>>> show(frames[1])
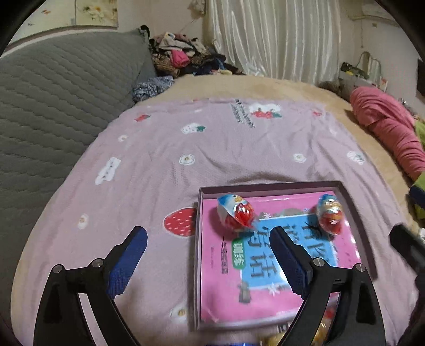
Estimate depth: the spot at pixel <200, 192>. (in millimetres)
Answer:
282 mm from the camera.
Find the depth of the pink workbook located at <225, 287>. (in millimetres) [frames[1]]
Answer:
The camera is 196 mm from the pink workbook located at <225, 287>.
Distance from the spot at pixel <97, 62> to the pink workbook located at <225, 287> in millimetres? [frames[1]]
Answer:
roughly 1003 mm
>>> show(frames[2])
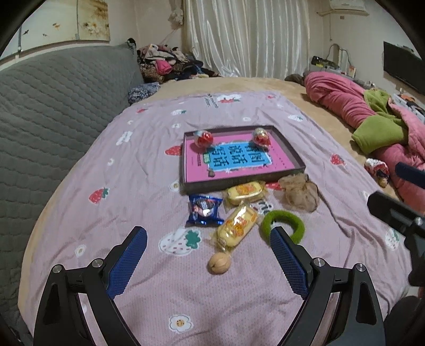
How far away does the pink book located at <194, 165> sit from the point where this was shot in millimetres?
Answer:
433 mm.
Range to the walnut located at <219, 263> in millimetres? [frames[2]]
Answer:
It's about 226 mm away.
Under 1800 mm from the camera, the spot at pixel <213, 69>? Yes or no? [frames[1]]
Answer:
yes
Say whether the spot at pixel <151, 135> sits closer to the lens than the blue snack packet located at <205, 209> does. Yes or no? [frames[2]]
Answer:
no
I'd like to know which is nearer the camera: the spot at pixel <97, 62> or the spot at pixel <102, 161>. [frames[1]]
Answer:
Looks like the spot at pixel <102, 161>.
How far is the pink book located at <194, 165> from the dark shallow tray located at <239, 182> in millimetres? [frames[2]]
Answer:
I'd say 137 mm.
